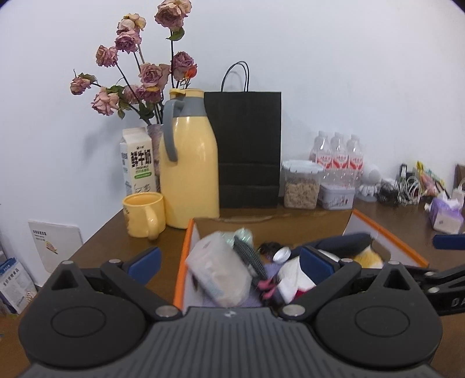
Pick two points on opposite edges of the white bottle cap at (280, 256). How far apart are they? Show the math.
Actual span ≈ 3.4 cm
Edge pixels: (274, 263), (289, 248)
Span in pixels = √((289 − 274)² + (263 − 248)²) = 21 px
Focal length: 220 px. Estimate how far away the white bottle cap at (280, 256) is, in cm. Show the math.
Depth = focal length × actual span / span in pixels = 220 × 3.4 / 21 = 35.6 cm
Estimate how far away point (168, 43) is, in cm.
57.4
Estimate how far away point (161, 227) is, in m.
0.455
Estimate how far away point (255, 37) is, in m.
0.568
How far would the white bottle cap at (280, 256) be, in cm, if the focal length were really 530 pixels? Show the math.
Depth = focal length × actual span / span in pixels = 530 × 3.4 / 21 = 85.8 cm
